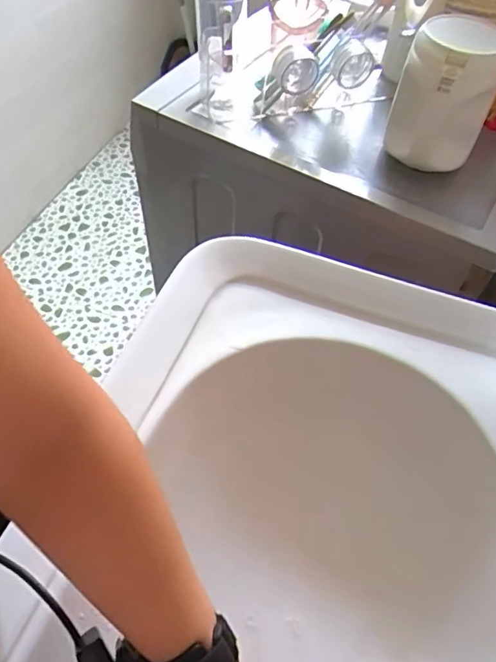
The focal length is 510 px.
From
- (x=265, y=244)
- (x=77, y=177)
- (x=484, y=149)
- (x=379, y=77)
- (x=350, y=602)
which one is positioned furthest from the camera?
(x=77, y=177)

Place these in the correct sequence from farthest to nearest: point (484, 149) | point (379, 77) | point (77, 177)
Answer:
point (77, 177), point (379, 77), point (484, 149)

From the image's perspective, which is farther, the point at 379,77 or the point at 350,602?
the point at 379,77

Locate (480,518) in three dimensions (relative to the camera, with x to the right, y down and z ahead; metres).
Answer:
(0.196, 0.157, 0.428)

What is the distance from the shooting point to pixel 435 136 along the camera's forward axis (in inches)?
25.46

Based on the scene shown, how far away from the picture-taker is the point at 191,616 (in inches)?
11.35

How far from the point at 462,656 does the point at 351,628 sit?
0.295ft

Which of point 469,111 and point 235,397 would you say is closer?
point 235,397

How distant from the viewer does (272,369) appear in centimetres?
47.4

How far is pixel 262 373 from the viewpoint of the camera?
1.559 feet

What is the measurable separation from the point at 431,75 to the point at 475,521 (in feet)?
1.614

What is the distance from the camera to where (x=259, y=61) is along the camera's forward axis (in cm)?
85.5

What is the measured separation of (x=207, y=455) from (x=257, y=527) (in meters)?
0.081

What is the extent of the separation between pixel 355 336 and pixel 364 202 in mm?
251

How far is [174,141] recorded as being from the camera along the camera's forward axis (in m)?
0.769

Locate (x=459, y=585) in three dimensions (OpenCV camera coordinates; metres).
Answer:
(0.179, 0.215, 0.429)

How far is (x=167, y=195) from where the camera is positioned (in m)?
0.865

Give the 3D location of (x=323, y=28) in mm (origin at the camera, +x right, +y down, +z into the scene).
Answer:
(110, -438, 729)

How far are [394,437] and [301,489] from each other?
10.0cm

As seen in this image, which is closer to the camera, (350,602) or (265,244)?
(350,602)

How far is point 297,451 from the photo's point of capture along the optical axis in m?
0.481

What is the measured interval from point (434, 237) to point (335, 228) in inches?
5.36

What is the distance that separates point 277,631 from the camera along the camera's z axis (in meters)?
0.450
